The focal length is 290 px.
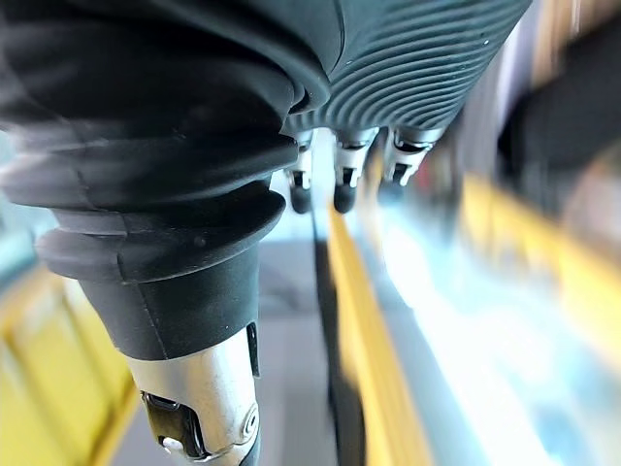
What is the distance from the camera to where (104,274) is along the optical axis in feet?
0.197

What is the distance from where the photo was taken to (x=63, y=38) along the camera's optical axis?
0.040m

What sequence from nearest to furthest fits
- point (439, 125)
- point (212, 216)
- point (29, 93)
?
point (29, 93), point (212, 216), point (439, 125)

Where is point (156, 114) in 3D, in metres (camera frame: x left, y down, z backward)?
(0.025, -0.022, -0.050)

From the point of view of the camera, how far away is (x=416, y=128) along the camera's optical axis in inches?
4.58

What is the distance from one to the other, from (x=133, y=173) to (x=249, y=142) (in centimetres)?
2.3

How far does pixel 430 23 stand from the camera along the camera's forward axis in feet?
0.220

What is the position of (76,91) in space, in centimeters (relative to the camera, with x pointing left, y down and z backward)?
(3.4, -2.3, -4.4)

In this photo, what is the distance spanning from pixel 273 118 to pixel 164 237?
34 mm

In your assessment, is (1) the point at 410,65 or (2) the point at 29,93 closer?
(2) the point at 29,93

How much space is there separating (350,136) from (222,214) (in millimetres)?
100

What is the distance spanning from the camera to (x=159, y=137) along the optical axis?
0.174 feet

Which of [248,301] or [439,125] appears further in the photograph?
[439,125]

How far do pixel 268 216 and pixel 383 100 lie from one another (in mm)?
55

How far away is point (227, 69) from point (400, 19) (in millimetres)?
41

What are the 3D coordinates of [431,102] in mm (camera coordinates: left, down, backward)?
(-43, -48, -98)

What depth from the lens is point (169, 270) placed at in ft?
0.199

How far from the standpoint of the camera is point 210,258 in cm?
6.3

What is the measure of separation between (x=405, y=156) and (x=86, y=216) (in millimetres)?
137

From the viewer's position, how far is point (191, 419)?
8.6 centimetres

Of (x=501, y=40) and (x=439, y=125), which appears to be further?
(x=439, y=125)

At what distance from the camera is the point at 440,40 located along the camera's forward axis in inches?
2.81

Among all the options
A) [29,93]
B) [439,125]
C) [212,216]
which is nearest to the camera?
[29,93]
